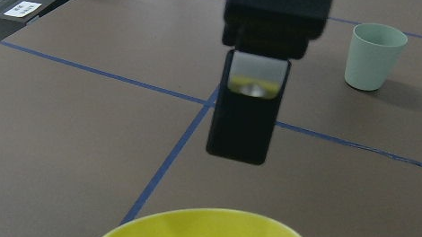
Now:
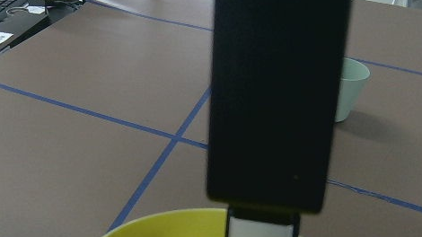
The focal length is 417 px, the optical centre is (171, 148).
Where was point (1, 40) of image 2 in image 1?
[30, 10]
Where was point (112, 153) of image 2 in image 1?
[145, 118]
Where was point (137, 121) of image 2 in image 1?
[169, 87]
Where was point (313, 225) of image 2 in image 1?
[349, 189]
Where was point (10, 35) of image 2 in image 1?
[38, 5]
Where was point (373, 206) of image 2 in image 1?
[410, 171]
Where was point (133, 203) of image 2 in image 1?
[167, 164]
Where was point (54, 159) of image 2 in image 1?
[88, 122]
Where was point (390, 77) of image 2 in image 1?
out of view
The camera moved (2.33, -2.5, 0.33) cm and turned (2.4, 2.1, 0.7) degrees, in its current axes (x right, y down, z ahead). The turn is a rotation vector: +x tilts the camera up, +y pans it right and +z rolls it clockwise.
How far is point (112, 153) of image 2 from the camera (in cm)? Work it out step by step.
Same point in image 1: (145, 118)
Lens distortion: small
With the camera's turn undone = (145, 118) rotated by (-2.4, -2.1, -0.7) degrees = (129, 136)
Shift in x = 129 − 112 = 17 px
Pixels from centre = 129 − 171 = -42 px
Depth = (focal length × move right − pixels from centre × move ahead) ÷ shift = (417 × 2.33 − (-42) × 0.33) ÷ 17 = (971.61 − (-13.86)) ÷ 17 = 985.47 ÷ 17 = 58.0 cm
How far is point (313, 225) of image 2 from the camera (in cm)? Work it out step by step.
Same point in image 1: (349, 189)
Lens distortion: small
With the camera's turn undone = (349, 189) rotated by (-2.4, -2.1, -0.7) degrees = (333, 204)
Shift in y = 204 − 225 = -21 px
Pixels from centre = 204 − 148 = 56 px
Depth = (focal length × move down − pixels from centre × move ahead) ÷ shift = (417 × (-2.5) − 56 × 0.33) ÷ (-21) = (-1042.5 − 18.48) ÷ (-21) = -1060.98 ÷ (-21) = 50.5 cm
